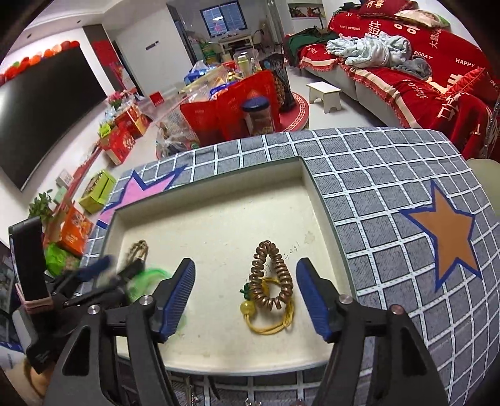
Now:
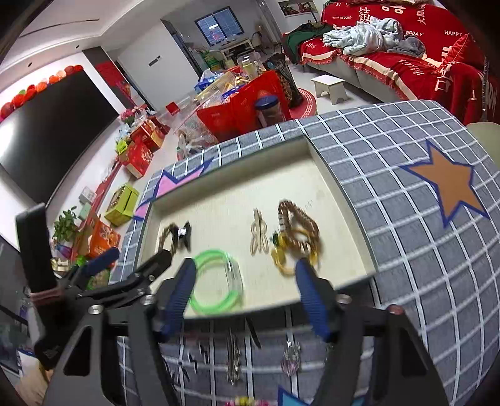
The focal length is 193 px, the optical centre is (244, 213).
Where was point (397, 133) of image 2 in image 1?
[400, 167]
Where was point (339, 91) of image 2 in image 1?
[333, 100]
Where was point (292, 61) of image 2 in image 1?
[290, 64]
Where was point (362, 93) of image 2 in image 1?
[357, 106]
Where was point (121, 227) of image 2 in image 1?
[94, 215]
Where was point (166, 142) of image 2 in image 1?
[149, 130]
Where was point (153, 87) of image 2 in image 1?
[146, 72]
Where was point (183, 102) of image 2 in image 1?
[169, 93]
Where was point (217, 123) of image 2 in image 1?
[200, 121]
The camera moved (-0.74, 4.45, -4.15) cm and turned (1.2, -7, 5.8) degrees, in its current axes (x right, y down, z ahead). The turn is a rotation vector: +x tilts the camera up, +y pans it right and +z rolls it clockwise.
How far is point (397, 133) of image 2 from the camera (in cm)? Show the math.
In image 1: (400, 167)
Lens distortion: too large to triangulate
Depth: about 22.0 cm
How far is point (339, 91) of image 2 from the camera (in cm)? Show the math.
In image 1: (333, 100)
Lens distortion: too large to triangulate
Depth: about 118.5 cm
